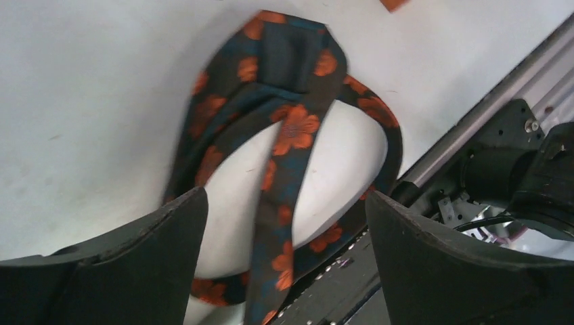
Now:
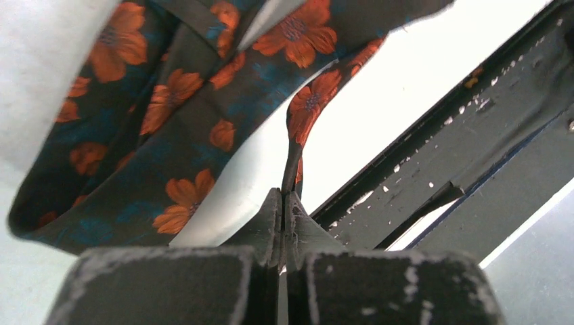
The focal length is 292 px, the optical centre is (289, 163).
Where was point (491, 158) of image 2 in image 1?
[355, 298]
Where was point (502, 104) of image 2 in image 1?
[359, 260]
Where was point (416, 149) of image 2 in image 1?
[295, 298]
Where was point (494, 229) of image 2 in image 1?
out of view
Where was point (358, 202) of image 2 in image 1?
out of view
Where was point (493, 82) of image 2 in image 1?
[351, 246]
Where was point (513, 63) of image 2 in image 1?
[365, 232]
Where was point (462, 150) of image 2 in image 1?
[331, 295]
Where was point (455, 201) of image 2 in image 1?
out of view
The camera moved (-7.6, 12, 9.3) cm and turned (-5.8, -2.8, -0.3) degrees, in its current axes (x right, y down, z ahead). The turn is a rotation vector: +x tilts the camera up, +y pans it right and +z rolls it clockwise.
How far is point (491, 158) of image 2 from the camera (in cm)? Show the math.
In image 1: (355, 298)
Lens distortion: small
Corrected for the turn = (355, 298) rotated by (5.8, 2.8, 0.3) degrees = (367, 265)
Disparity in x = 367 - 491 = -124 px
Pixels from centre = 367 - 289 = 78 px
Depth = (focal length * move right - pixels from centre * move ahead) / disparity = (292 * (-7.6) - 78 * 9.3) / (-124) = (-2219.2 - 725.4) / (-124) = -2944.6 / (-124) = 23.7 cm
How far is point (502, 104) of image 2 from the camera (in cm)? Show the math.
In image 1: (359, 260)
Lens distortion: small
Corrected for the turn = (359, 260) rotated by (5.8, 2.8, 0.3) degrees = (372, 230)
Disparity in x = 372 - 502 = -130 px
Pixels from centre = 372 - 289 = 83 px
Depth = (focal length * move right - pixels from centre * move ahead) / disparity = (292 * (-7.6) - 83 * 9.3) / (-130) = (-2219.2 - 771.9) / (-130) = -2991.1 / (-130) = 23.0 cm
